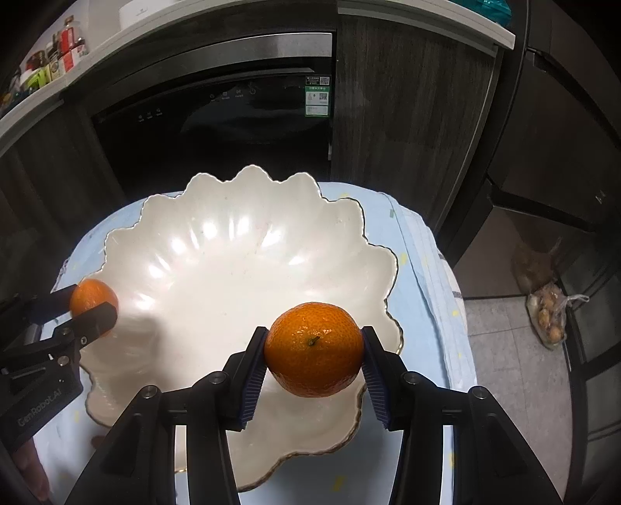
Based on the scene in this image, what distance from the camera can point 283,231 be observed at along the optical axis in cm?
24.2

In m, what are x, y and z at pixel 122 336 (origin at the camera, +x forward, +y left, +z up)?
(0.170, 0.188, -0.067)

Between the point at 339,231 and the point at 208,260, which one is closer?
the point at 339,231

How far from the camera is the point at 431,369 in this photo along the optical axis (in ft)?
0.584

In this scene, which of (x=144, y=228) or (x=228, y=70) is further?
(x=228, y=70)

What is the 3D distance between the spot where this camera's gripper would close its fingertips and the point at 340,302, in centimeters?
7.3

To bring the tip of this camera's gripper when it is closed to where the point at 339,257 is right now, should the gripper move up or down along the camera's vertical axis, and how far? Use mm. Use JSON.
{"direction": "up", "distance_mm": 46}

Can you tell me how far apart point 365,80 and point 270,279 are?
1.268 ft

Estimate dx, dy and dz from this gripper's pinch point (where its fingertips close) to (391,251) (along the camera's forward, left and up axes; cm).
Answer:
(3.7, -5.4, 4.8)

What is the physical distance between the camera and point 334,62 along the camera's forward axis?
0.300 m

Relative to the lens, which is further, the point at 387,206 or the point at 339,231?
the point at 387,206

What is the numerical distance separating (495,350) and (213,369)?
0.890 meters

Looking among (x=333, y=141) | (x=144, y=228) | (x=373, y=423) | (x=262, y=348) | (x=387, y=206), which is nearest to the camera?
(x=262, y=348)

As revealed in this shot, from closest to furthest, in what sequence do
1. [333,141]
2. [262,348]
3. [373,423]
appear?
[262,348] < [373,423] < [333,141]

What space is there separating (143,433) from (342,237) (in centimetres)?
19.4

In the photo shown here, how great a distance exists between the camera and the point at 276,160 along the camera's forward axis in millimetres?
477

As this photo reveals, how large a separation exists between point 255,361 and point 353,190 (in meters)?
0.275

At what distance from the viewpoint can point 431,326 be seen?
0.662 feet

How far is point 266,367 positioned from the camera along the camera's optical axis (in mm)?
105

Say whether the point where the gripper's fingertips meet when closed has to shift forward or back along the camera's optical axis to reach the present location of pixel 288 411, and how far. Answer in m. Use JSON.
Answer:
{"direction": "forward", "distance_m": 0.021}

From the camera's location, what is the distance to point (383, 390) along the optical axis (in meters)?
0.072

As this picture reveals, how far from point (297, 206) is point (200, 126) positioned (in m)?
0.360

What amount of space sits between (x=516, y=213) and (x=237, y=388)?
24.03 inches

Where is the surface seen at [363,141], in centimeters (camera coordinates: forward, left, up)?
(43.4, -9.9, 25.9)

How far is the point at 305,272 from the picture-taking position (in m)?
0.228

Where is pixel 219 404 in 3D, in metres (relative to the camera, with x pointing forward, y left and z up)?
(0.065, 0.031, -0.045)

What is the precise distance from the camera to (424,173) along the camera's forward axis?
482mm
